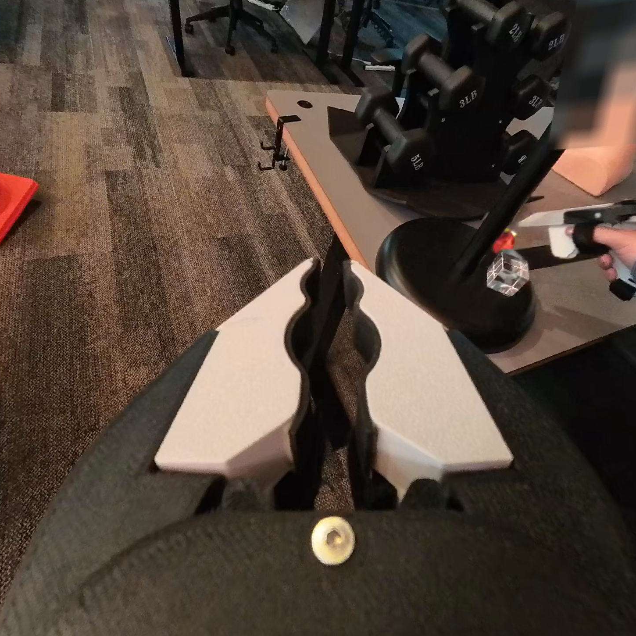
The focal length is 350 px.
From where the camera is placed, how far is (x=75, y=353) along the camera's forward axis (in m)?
1.083

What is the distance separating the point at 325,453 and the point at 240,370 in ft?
3.357

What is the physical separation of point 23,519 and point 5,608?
3.546ft

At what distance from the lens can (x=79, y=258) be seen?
4.182 feet

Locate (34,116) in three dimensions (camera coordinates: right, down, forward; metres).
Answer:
(-1.319, -0.958, 1.692)

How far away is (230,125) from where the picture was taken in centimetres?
195.5

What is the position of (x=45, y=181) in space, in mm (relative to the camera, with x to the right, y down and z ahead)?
(-1081, -555, 1458)

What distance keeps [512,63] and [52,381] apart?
1276 mm

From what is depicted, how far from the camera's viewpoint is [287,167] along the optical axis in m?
1.812

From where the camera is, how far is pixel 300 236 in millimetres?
1535

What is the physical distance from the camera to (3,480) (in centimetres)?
88.8

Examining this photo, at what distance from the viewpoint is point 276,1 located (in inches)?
127.78

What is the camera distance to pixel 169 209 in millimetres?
1493

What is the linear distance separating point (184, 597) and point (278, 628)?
0.013 meters

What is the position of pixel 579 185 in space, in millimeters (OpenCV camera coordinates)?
(633, -322, 796)

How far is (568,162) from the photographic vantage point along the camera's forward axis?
0.790 meters

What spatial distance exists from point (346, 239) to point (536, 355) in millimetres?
320

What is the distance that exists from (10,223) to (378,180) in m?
1.336
